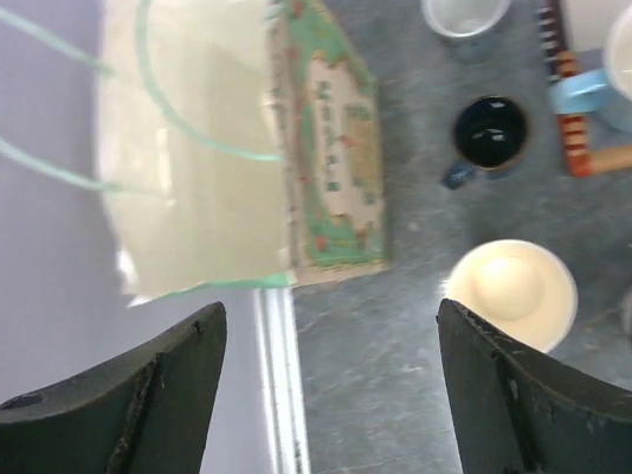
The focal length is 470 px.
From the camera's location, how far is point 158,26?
11.91 inches

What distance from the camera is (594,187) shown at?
42.1 centimetres

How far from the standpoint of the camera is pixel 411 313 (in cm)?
48.4

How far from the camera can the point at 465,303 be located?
0.360 metres

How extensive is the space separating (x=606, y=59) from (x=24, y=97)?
42.0cm

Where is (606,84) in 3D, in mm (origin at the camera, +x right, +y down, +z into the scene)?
(214, -112, 332)

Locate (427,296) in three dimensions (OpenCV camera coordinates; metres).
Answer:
(0.117, 0.062, 0.478)

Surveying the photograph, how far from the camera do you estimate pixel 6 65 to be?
1.103 ft

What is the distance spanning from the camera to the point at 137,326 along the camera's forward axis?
1.377ft

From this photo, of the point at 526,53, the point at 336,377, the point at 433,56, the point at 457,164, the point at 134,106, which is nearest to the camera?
the point at 134,106

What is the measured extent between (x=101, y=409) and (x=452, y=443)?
467 mm

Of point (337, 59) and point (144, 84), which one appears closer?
point (144, 84)

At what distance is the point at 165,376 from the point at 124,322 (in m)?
0.340

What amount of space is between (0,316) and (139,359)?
0.910 feet

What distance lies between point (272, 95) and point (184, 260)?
112 mm

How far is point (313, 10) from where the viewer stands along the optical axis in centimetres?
33.7

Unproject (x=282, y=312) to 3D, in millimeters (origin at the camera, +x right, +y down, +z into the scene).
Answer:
(-39, 88, 543)

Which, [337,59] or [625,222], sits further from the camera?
[625,222]

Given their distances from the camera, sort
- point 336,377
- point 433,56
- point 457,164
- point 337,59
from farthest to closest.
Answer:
point 336,377, point 433,56, point 457,164, point 337,59

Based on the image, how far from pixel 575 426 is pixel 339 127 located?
0.321 m

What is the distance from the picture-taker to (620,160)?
403mm

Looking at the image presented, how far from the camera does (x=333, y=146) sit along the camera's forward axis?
13.72 inches

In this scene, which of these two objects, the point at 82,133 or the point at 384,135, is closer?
the point at 82,133
